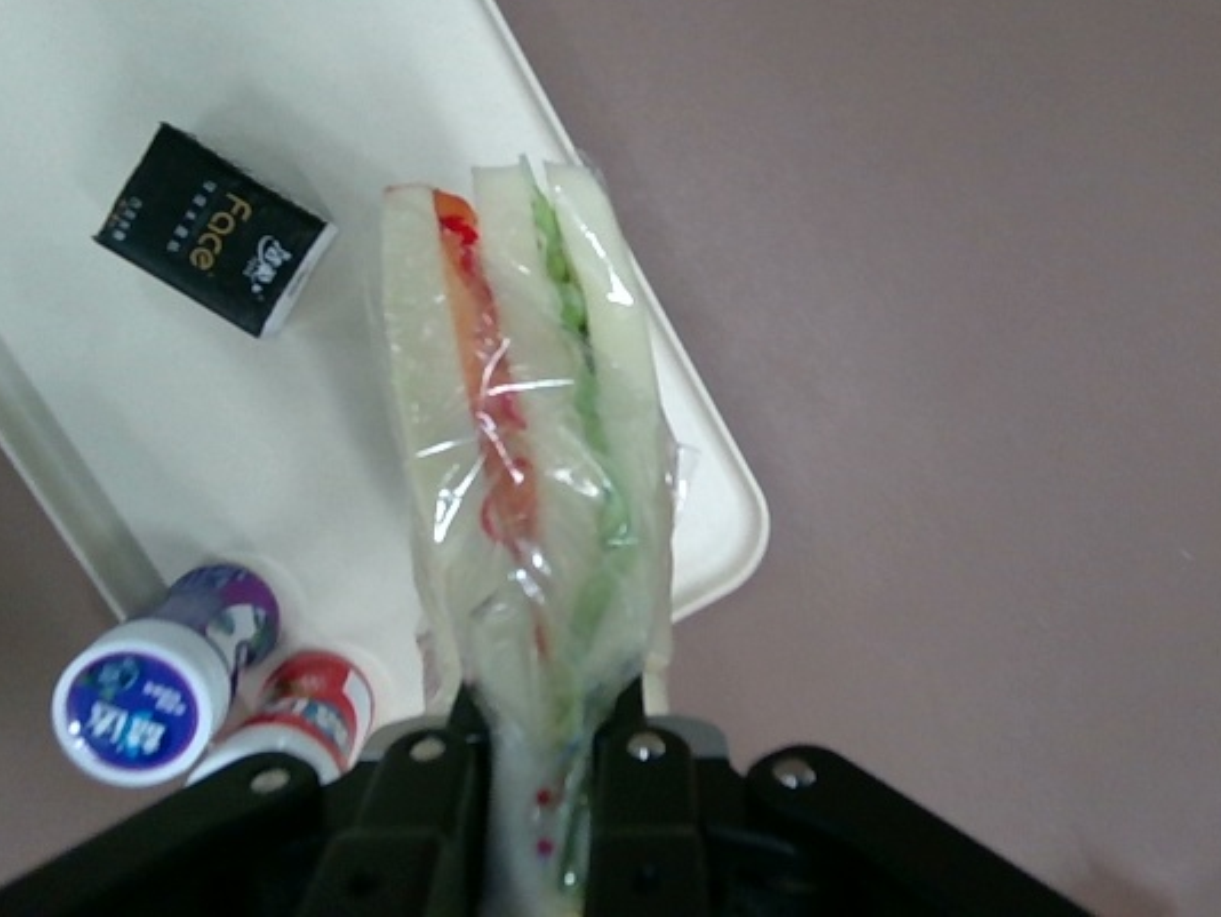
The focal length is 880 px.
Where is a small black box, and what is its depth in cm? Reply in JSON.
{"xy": [216, 259], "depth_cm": 33.9}
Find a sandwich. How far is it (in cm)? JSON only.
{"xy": [531, 460], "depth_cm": 13.7}
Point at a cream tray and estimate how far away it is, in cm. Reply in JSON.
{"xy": [222, 46], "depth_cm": 35.8}
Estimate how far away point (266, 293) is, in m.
0.342
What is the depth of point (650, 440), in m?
0.147
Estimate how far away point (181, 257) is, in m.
0.338
